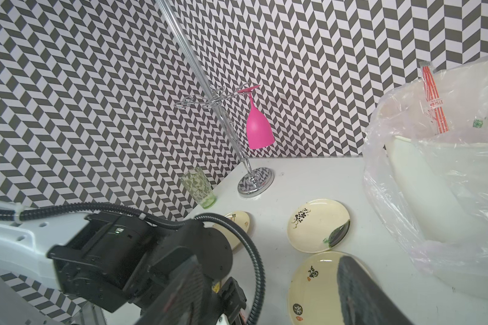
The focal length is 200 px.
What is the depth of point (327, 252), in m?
0.41
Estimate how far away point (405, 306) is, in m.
0.30
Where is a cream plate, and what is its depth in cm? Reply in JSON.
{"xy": [318, 226], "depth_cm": 47.7}
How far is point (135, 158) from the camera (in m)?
0.72
